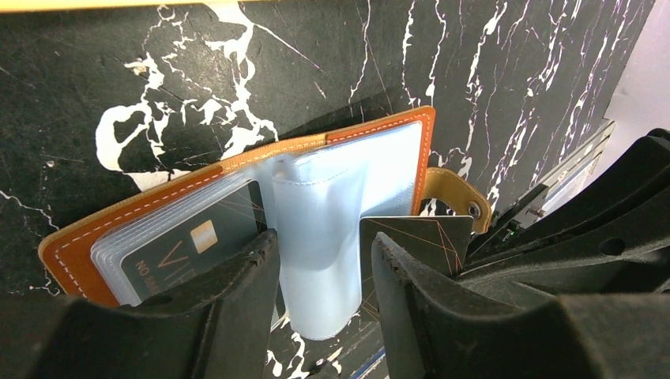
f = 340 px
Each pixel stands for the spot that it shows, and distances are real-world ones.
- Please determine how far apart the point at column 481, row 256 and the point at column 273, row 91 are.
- About 5.4 in.
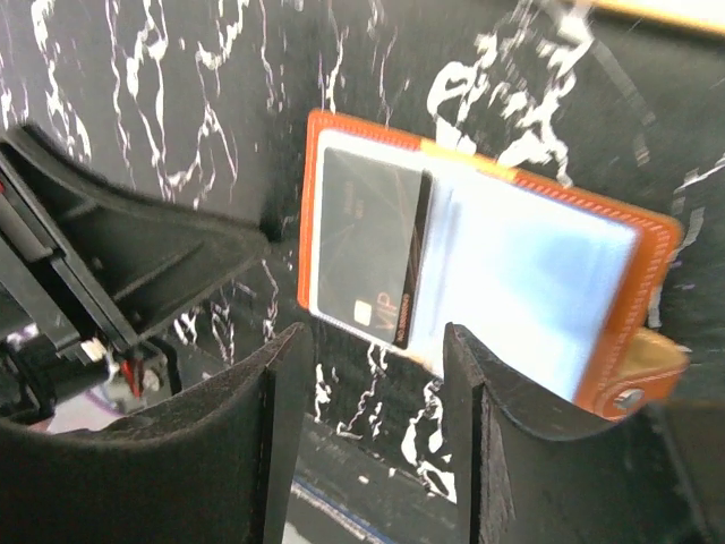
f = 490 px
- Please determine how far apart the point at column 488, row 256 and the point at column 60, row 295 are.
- About 7.0 in.
